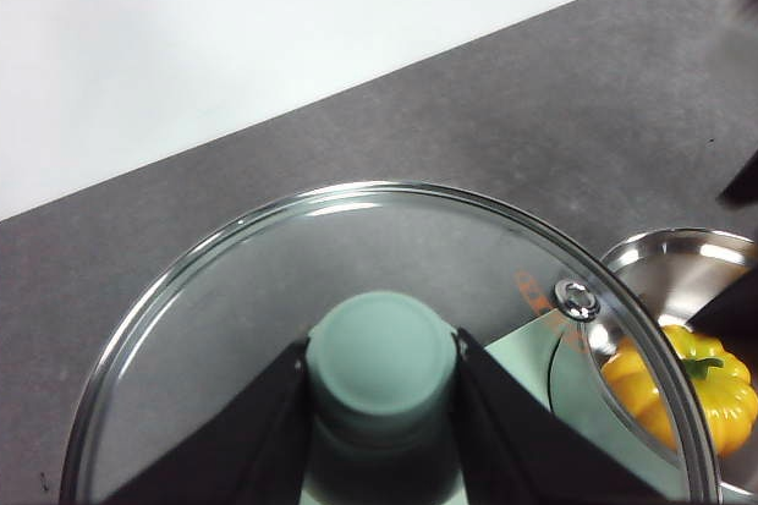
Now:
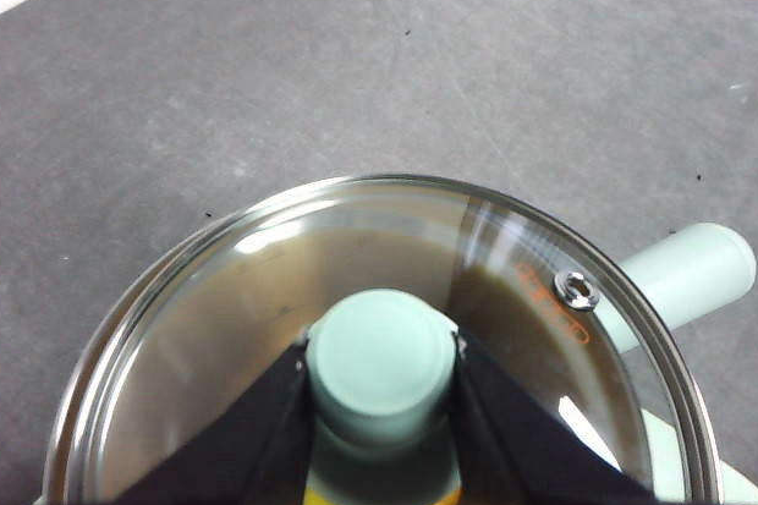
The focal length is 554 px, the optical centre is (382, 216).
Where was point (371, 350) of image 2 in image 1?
moved
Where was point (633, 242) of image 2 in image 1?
out of view
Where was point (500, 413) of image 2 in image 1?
on the gripper
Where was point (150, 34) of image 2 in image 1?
[517, 98]
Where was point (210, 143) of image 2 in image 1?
[554, 182]
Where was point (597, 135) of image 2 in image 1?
out of view
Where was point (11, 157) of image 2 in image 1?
[425, 157]
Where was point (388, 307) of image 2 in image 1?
moved
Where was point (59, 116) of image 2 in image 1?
[455, 139]
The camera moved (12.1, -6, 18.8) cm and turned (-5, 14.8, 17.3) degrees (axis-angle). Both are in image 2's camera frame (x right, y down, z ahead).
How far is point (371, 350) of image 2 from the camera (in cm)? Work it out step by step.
Same point in image 1: it moved, so can't triangulate
Depth by eye ~ 10.5 cm
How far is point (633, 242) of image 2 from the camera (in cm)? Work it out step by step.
Same point in image 1: out of view, so can't triangulate
Depth by eye ~ 34.4 cm
